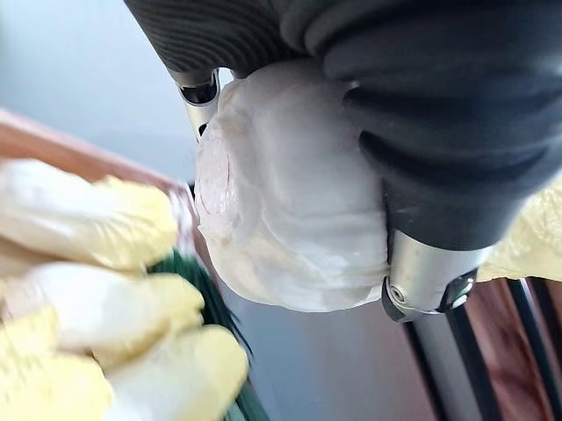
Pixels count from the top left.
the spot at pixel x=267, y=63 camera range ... 8.9cm
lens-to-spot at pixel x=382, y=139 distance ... 6.7cm
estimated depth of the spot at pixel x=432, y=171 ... 6.2cm
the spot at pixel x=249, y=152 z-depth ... 9.0cm
